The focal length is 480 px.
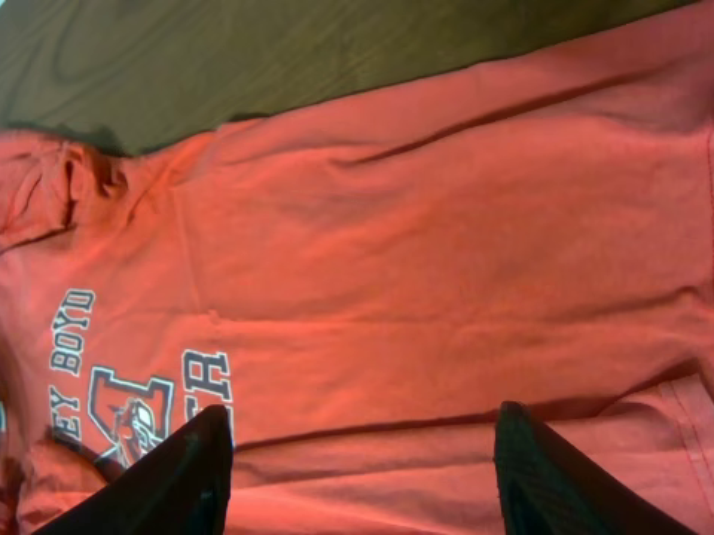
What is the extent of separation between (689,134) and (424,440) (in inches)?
8.48

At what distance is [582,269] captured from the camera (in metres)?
0.248

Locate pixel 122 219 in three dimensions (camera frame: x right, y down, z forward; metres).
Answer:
(-0.191, -0.039, 0.393)

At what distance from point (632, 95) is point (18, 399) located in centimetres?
59.0

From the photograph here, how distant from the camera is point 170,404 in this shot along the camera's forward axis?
39.3 cm

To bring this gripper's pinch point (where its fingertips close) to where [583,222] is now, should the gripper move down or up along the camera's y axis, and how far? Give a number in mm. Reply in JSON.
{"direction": "up", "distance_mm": 58}

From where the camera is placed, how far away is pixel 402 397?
0.299 m

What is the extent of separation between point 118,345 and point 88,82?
0.756 ft

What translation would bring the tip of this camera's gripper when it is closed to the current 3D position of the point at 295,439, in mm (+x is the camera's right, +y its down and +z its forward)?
(-44, 86, 243)

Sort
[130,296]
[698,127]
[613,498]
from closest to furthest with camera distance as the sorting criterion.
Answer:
[613,498], [698,127], [130,296]

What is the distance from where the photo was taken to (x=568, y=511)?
0.064m

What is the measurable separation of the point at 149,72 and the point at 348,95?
0.184 m

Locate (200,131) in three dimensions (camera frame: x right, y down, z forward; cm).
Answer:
(-11.8, -10.2, 36.2)

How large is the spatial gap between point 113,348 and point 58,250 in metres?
0.101

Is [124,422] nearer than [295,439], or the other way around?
[295,439]

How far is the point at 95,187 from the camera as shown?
37.9cm

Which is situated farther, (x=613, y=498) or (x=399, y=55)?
(x=399, y=55)

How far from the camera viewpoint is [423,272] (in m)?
0.288

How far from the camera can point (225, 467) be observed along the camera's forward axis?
0.091 meters

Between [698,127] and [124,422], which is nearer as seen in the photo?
[698,127]

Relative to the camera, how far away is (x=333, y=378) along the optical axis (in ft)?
1.051

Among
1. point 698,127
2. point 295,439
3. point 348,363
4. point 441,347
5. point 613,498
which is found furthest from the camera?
point 295,439

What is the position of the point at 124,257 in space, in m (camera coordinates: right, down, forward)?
(-0.194, -0.008, 0.403)

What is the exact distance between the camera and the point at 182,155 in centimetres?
36.6

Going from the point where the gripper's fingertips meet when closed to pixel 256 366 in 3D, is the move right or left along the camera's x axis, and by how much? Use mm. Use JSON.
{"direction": "left", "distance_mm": 73}

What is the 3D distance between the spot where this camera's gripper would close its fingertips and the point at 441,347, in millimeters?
197
